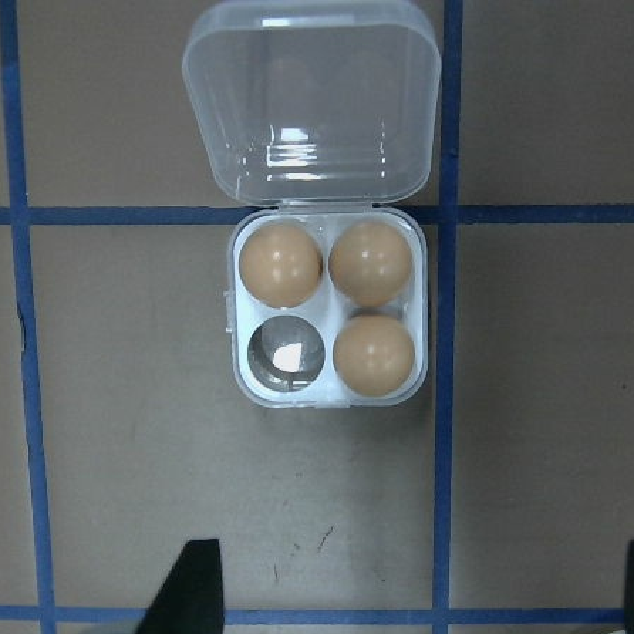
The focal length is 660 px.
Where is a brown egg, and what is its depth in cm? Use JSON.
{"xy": [374, 347], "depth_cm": 32.5}
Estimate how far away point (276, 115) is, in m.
0.350
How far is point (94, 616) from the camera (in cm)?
40.8
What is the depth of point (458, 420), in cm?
38.7
